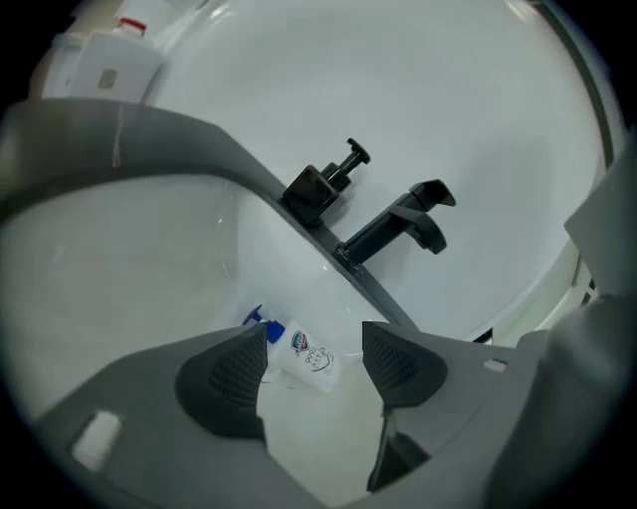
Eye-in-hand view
Question: Measure the bottle at (311,357) to the spot at (343,287), straight line.
Answer: 122 mm

Question: Measure the spot at (265,170) to the spot at (265,229), straight line.
Answer: 140 mm

Question: Measure the spot at (417,209) to the spot at (293,175), straight line.
Answer: 229 mm

Question: Measure the spot at (265,242) to the spot at (287,276), straight line.
Answer: 60 mm

Question: Camera distance of the bottle at (311,357)?
Answer: 207 mm

Question: How far is the spot at (343,287) from where the picture was taken?
Answer: 228 mm

